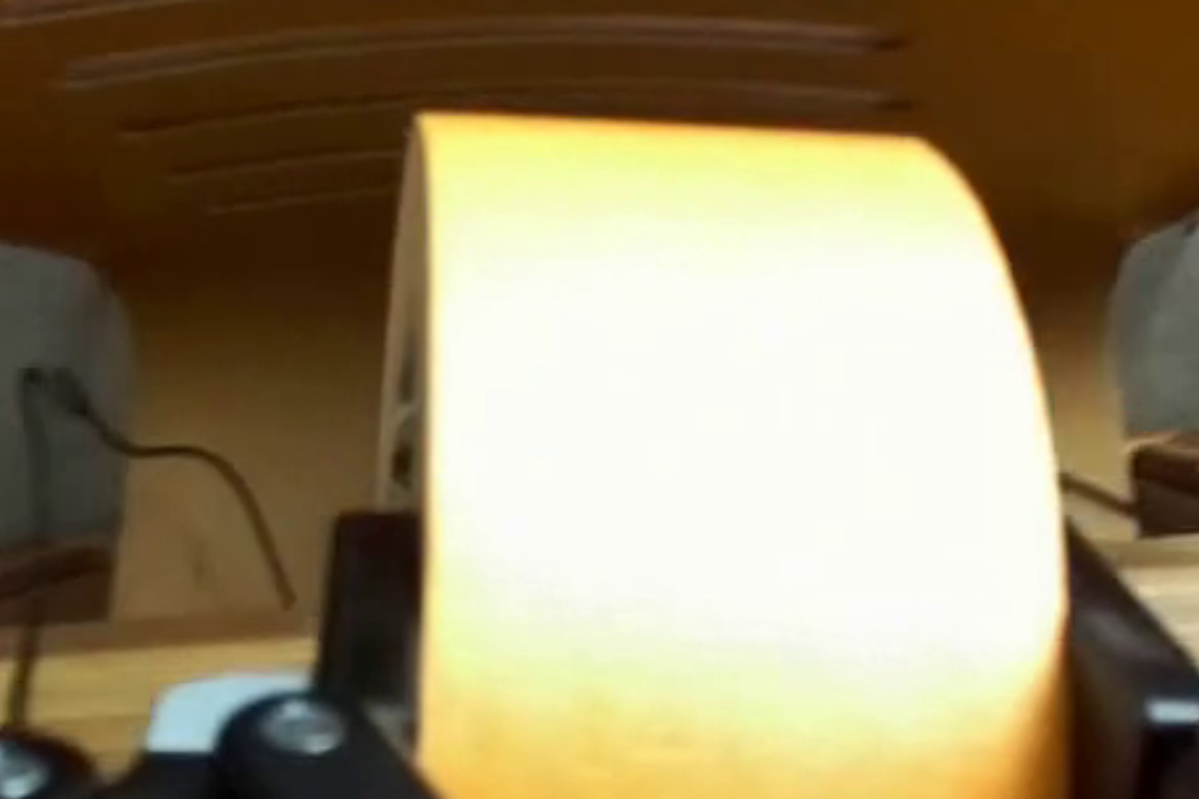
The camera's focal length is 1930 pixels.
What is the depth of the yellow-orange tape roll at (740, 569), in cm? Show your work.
True size ≈ 4.8 cm
Opposite edges: (422, 578), (1063, 578)
Apparent size = 1063 - 422 = 641 px
Distance from the camera = focal length × true size / apparent size = 1930 × 4.8 / 641 = 14.5 cm
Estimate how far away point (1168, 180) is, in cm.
48.0
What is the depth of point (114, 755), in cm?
36.2
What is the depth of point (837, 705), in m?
0.142
